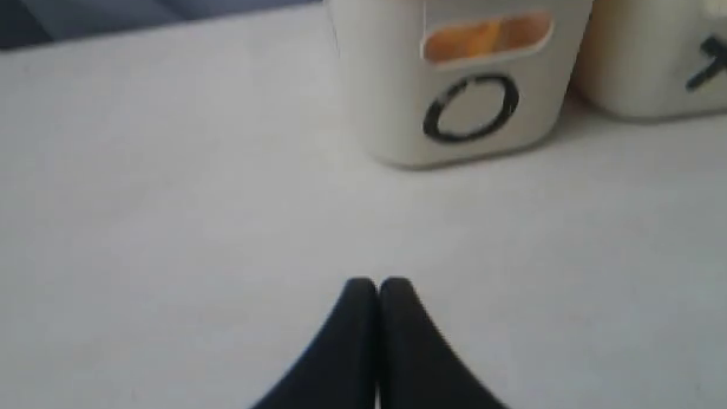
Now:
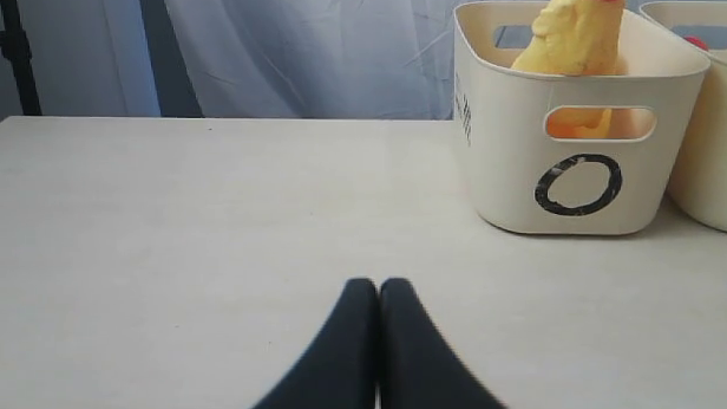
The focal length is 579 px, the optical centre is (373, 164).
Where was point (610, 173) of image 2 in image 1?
[504, 91]
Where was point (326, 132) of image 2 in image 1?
[174, 49]
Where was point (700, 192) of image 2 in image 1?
[606, 82]
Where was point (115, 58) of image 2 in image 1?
out of view
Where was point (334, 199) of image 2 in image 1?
[190, 154]
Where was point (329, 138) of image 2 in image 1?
[179, 58]
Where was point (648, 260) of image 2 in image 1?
[552, 177]
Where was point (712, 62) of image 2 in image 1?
out of view
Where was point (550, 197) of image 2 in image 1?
[441, 129]
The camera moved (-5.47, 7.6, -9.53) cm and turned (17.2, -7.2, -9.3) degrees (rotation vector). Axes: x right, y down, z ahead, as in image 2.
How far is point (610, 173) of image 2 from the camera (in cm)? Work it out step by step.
Match in image 1: (504, 91)
Lens distortion: small
With the camera's turn undone = (504, 91) rotated by (-17.2, 7.2, 9.3) degrees = (582, 296)
Parallax in y = 296 - 173 = 123 px
Pixels from centre = 296 - 164 = 132 px
Depth = (focal length * move down - pixels from centre * move ahead) / parallax = (579 * 7.6 - 132 * (-9.53)) / 123 = (4400.4 - (-1257.96)) / 123 = 5658.36 / 123 = 46.0 cm
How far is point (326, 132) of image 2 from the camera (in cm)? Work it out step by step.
Match in image 1: (174, 49)
Lens distortion: small
With the camera's turn undone = (174, 49) rotated by (-17.2, 7.2, 9.3) degrees = (262, 202)
Parallax in y = 202 - 132 = 70 px
Pixels from centre = 202 - 164 = 38 px
Depth = (focal length * move down - pixels from centre * move ahead) / parallax = (579 * 7.6 - 38 * (-9.53)) / 70 = (4400.4 - (-362.14)) / 70 = 4762.54 / 70 = 68.0 cm
